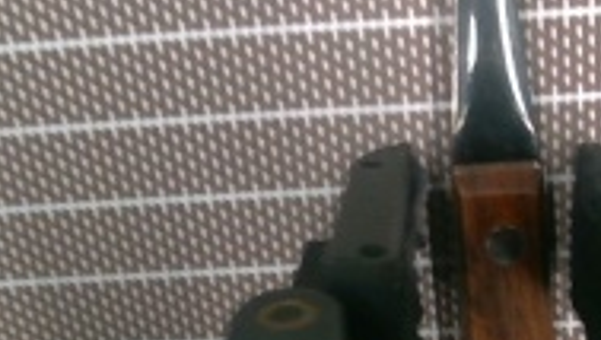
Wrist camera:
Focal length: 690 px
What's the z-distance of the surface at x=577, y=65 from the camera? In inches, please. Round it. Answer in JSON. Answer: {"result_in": 4}
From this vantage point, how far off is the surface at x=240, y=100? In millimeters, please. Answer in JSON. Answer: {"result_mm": 108}
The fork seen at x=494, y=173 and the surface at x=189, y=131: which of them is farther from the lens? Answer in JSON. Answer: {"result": "surface at x=189, y=131"}
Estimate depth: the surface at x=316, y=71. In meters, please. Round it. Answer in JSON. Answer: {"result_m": 0.10}
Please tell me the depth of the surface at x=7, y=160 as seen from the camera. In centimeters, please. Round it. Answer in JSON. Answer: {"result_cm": 12}
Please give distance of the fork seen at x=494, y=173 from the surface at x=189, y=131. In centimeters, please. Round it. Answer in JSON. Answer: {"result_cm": 5}
